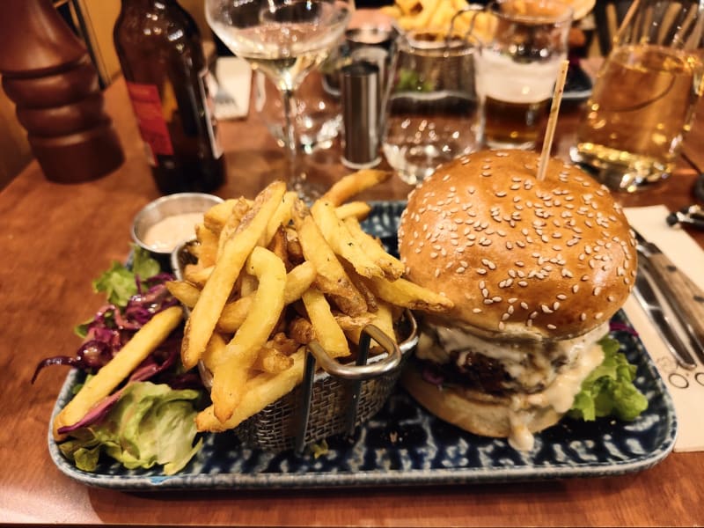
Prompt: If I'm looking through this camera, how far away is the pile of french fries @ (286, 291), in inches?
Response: Estimated at 12.0 in.

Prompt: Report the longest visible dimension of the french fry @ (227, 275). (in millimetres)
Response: It's about 88 mm long.

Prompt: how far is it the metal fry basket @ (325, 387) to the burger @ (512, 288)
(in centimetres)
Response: About 9.8 cm apart.

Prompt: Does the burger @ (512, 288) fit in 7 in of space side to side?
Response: yes

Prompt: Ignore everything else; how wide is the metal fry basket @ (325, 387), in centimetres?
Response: Approximately 11.0 cm.

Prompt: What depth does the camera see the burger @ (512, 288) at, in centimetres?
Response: Depth: 32.9 cm.

